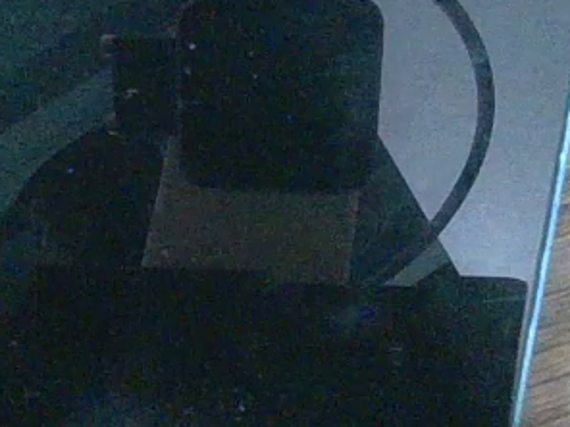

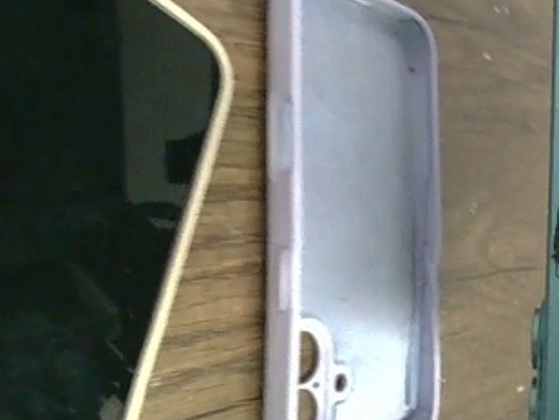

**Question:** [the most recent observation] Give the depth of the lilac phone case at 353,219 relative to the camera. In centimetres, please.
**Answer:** 23.9 cm

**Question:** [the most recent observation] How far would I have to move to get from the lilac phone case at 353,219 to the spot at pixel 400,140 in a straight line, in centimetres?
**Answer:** 4.1 cm

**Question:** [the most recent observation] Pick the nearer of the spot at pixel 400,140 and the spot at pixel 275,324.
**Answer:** The spot at pixel 275,324

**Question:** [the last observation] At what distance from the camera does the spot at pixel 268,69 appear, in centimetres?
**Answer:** 21.8 cm

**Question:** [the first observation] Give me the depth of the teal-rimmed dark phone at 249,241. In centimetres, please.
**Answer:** 8.2 cm

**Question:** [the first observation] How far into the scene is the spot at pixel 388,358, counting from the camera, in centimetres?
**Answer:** 8.5 cm

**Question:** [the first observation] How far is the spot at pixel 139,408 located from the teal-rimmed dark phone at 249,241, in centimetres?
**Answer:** 2.3 cm

